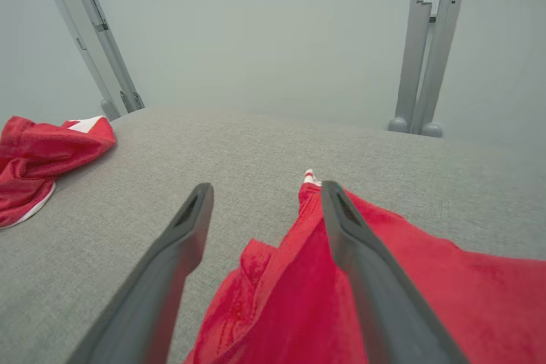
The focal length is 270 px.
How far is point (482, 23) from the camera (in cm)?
44.6
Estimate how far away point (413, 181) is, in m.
0.262
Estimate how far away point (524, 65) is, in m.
0.446
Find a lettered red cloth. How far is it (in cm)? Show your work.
Pixel: (44, 149)
Edge pixels: (0, 139), (50, 196)
Size in the image = sqrt((50 - 0)^2 + (196 - 139)^2) = 76 px
Physical size: about 8.7 cm
Depth = focal length * physical size / size in the image = 270 * 8.7 / 76 = 30.9 cm
